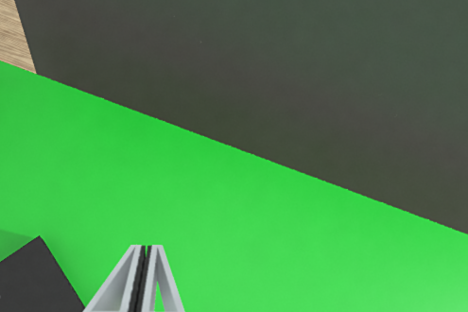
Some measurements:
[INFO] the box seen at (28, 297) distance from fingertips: 0.23m.
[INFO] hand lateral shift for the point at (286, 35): Right by 0.15m.
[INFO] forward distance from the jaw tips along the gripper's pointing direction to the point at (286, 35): 0.34m.
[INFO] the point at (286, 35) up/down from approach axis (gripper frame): Up by 0.09m.
